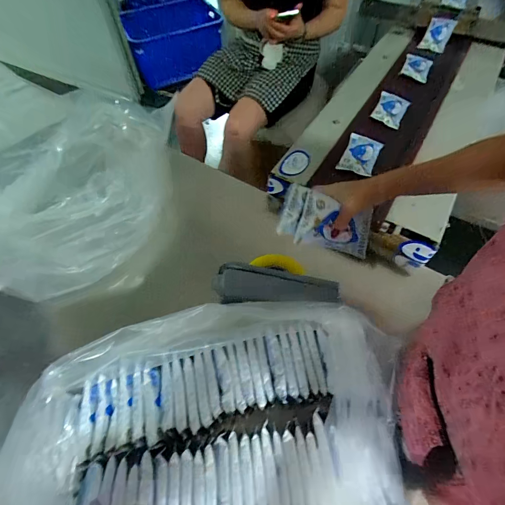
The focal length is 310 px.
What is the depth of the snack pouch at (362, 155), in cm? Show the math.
Endpoints: (367, 137), (353, 172)
Real size ≈ 9.9 cm
Size in pixels = sqrt((367 - 353)^2 + (172 - 137)^2) = 38 px
Depth = focal length * real size / size in pixels = 310 * 9.9 / 38 = 80.8 cm
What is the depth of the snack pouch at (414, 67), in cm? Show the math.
Endpoints: (403, 63), (428, 73)
Real size ≈ 8.8 cm
Size in pixels = sqrt((428 - 403)^2 + (73 - 63)^2) = 27 px
Depth = focal length * real size / size in pixels = 310 * 8.8 / 27 = 101.0 cm
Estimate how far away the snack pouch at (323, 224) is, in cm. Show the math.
Endpoints: (301, 215), (369, 234)
Real size ≈ 11.6 cm
Size in pixels = sqrt((369 - 301)^2 + (234 - 215)^2) = 71 px
Depth = focal length * real size / size in pixels = 310 * 11.6 / 71 = 50.6 cm
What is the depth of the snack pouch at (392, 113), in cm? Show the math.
Endpoints: (397, 95), (383, 124)
Real size ≈ 9.2 cm
Size in pixels = sqrt((397 - 383)^2 + (124 - 95)^2) = 32 px
Depth = focal length * real size / size in pixels = 310 * 9.2 / 32 = 89.1 cm
